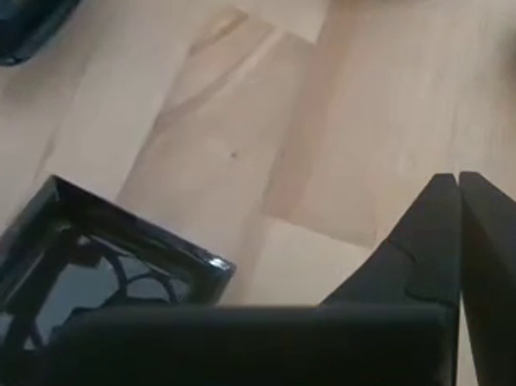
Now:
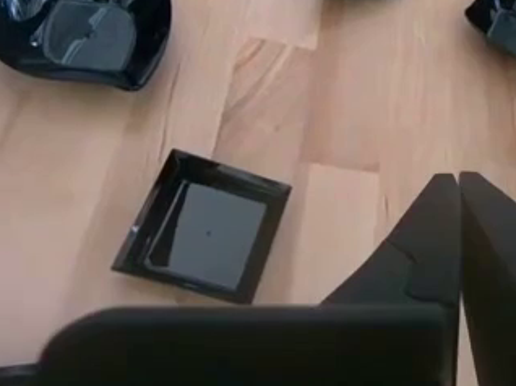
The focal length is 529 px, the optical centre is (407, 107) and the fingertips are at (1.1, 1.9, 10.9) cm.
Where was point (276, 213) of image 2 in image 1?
[209, 297]
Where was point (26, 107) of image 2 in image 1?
out of view
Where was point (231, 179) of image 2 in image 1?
[141, 235]
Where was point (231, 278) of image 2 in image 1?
out of view
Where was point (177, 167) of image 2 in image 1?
[57, 203]
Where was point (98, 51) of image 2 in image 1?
out of view
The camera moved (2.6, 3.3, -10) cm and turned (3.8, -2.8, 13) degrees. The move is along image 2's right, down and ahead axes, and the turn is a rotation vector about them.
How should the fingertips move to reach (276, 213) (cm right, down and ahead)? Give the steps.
Match in image 1: (209, 297)
Lens distortion: small
With the camera's turn undone = (209, 297) rotated by (-3.8, 2.8, -13) degrees = (285, 372)
Shift in y = 372 - 213 = 159 px
Pixels from centre = 372 - 107 = 265 px
Depth = (focal length × move down - pixels from centre × move ahead) / shift = (529 × 3.3 - 265 × (-10)) / 159 = (1745.7 - (-2650)) / 159 = 4395.7 / 159 = 27.6 cm
Right of the camera = (x - centre x) × depth / focal length = (276 - 407) × 27.6 / 529 = -6.8 cm
Down from the camera = (y - centre y) × depth / focal length = (213 - 107) × 27.6 / 529 = 5.5 cm
From the fingertips = (right, down, depth) - fingertips = (-6.8, 5.5, 27.6) - (1.1, 1.9, 10.9) = (-7.9, 3.6, 16.7) cm
Between the fingers? no
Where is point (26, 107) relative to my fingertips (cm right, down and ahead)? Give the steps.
Match in image 1: out of view, so can't triangulate
Depth by eye ≈ 26.5 cm
Right of the camera ≈ -19.3 cm
Down from the camera ≈ 0.0 cm
From the fingertips = (right, down, depth) - fingertips = (-19.3, 0.0, 26.5) - (1.1, 1.9, 10.9) = (-20.4, -1.9, 15.6) cm
Between the fingers? no
